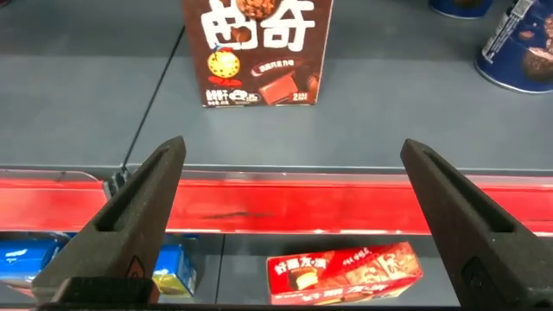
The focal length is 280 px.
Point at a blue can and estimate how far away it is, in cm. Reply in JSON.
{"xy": [513, 63], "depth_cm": 22.8}
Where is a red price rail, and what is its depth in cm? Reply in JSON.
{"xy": [243, 203], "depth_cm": 18.6}
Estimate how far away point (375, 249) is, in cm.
45.3
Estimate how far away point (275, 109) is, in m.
0.222
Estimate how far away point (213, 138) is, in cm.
20.4
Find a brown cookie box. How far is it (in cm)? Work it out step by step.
Location: (257, 38)
Edge pixels: (192, 53), (323, 53)
Span in pixels = 323 - 192 = 131 px
True span ≈ 8.7 cm
Depth = focal length · true span / span in pixels = 280 · 8.7 / 131 = 18.6 cm
